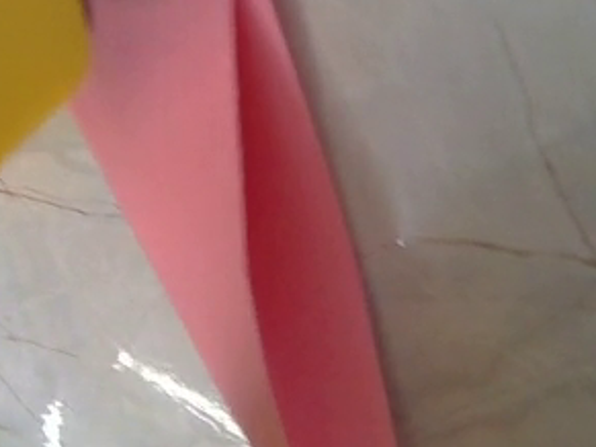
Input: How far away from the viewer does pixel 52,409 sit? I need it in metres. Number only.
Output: 0.138
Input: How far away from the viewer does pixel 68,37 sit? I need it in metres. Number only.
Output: 0.080
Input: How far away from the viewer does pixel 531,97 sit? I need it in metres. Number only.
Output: 0.075
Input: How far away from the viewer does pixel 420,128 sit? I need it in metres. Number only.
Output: 0.082
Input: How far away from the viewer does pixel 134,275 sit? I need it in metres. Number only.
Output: 0.113
